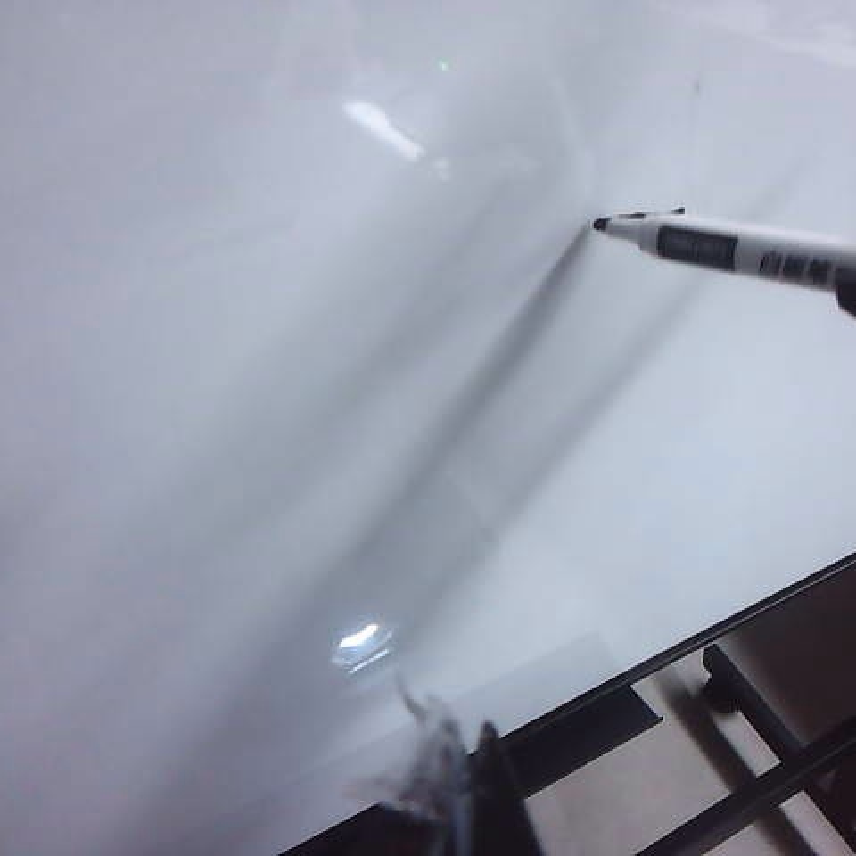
To aim at the pen, where should the TCP go, across and up or down, in m?
=> right: 0.067, up: 0.009
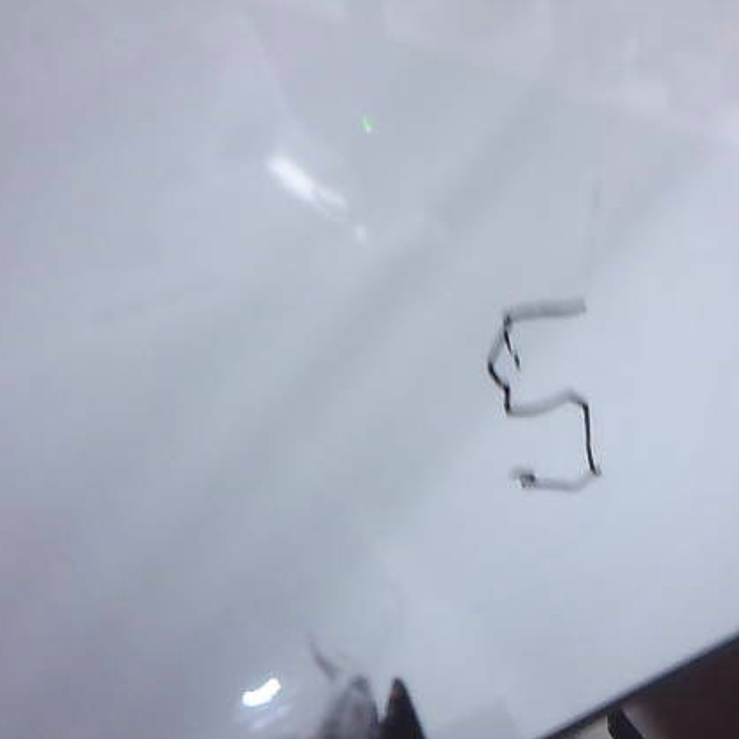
To aim at the whiteboard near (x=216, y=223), where should the TCP go, across and up or down, in m?
=> left: 0.063, up: 0.007
